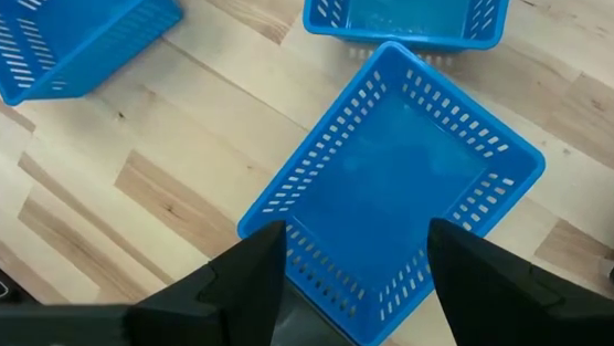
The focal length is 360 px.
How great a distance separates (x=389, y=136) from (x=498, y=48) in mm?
96

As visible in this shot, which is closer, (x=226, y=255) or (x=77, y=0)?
(x=226, y=255)

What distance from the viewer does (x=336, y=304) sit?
0.232 m

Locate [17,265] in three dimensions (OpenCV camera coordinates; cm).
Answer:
(-28.2, 9.0, 36.0)

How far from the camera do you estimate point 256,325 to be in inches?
3.04

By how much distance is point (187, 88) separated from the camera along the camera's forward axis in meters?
0.305

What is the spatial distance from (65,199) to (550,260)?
40.7 cm

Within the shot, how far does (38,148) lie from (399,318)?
0.356 m

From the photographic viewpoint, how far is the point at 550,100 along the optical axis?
0.233 metres

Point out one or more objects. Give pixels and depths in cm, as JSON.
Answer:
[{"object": "blue basket", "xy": [393, 188], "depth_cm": 26.2}]

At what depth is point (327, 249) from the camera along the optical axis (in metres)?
0.276

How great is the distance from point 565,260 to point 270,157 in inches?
8.83

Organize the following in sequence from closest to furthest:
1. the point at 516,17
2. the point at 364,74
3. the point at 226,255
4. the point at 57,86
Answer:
the point at 226,255 < the point at 364,74 < the point at 516,17 < the point at 57,86

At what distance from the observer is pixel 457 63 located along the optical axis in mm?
248

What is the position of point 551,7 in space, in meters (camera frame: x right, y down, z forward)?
(0.165, -0.112, 0.231)

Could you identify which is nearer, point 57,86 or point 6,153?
point 57,86

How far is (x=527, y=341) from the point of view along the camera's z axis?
5.9cm

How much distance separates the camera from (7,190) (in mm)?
360
